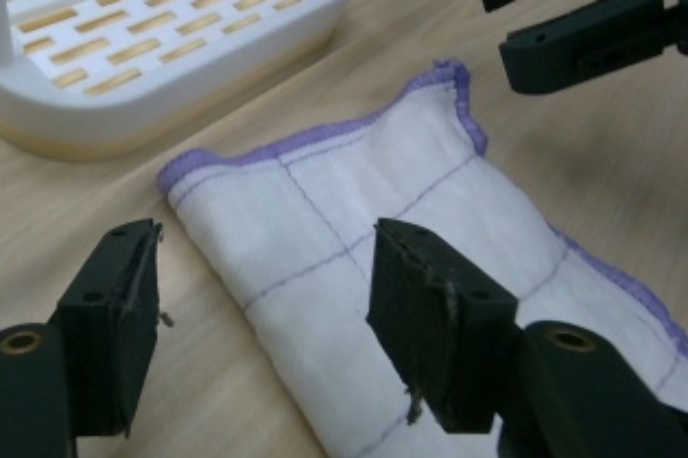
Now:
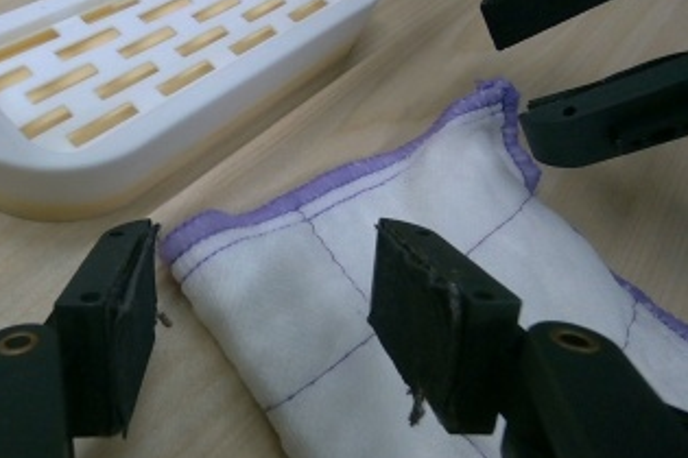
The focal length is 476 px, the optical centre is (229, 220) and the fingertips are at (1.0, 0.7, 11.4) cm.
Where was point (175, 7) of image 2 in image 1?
out of view
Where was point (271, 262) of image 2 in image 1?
[253, 192]
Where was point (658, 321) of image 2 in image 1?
[586, 264]
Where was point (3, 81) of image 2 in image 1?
[31, 47]
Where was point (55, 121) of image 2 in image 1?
[74, 80]
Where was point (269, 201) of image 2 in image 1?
[252, 150]
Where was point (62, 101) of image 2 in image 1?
[79, 65]
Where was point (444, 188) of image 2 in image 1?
[401, 144]
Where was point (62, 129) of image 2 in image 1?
[80, 86]
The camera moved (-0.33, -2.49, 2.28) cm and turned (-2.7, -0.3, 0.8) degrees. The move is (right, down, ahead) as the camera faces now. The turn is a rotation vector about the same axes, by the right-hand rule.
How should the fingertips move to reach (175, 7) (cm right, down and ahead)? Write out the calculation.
Match in image 1: out of view, so can't triangulate
Depth by eye ≈ 15.9 cm
Right of the camera = (x - centre x) × depth / focal length = (175 - 229) × 15.9 / 476 = -1.8 cm
Down from the camera = (y - centre y) × depth / focal length = (7 - 220) × 15.9 / 476 = -7.1 cm
Offset = (right, down, depth) - fingertips = (-1.8, -7.1, 15.9) - (1.0, 0.7, 11.4) = (-2.8, -7.8, 4.5) cm
Would the fingertips close on that exact spot? no
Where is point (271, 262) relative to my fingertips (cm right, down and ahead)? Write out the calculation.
Match in image 1: (253, 192)
Lens distortion: small
Corrected for the turn = (253, 192) rotated by (2.7, 0.3, -0.8) degrees = (255, 169)
Shift in y = 169 - 262 = -93 px
Pixels from centre = 169 - 220 = -51 px
Depth = (focal length × move down - pixels from centre × move ahead) / shift = (476 × (-2.49) - (-51) × 2.28) / (-93) = (-1185.24 - (-116.28)) / (-93) = -1068.96 / (-93) = 11.5 cm
Right of the camera = (x - centre x) × depth / focal length = (271 - 229) × 11.5 / 476 = 1.0 cm
Down from the camera = (y - centre y) × depth / focal length = (262 - 220) × 11.5 / 476 = 1.0 cm
Offset = (right, down, depth) - fingertips = (1.0, 1.0, 11.5) - (1.0, 0.7, 11.4) = (0.0, 0.3, 0.1) cm
Would the fingertips close on that exact spot? yes
